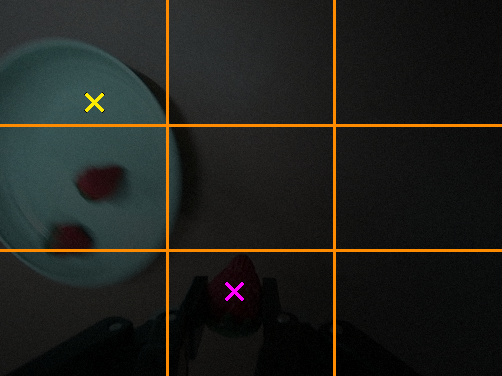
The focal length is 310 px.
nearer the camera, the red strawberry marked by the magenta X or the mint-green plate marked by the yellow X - The red strawberry.
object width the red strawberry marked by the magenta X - 1.0 inches.
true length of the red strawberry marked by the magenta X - 1.5 inches.
